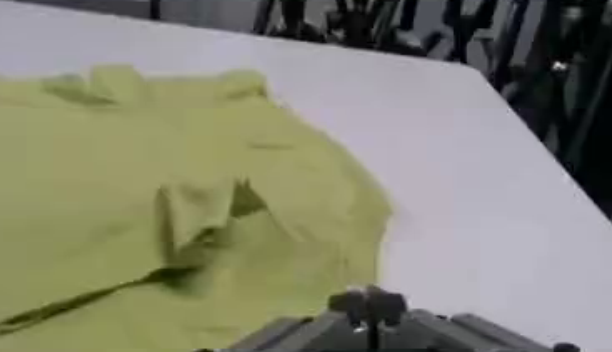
Query: Is the T-shirt at <30, 204> nearer than 20 cm to the camera or not?
Result: No
Query: Tell which is farther away: pixel <392, 64> or pixel <244, 27>.
Result: pixel <244, 27>
Query: I'd like the distance from the camera to pixel <107, 224>. [cm] Just the number.
Result: 31.0
Query: Camera distance of pixel <484, 50>? [cm] Just the number.
Result: 142.5
Query: Now determine: pixel <107, 267> or pixel <599, 177>, which is farther from the camera?
Result: pixel <599, 177>
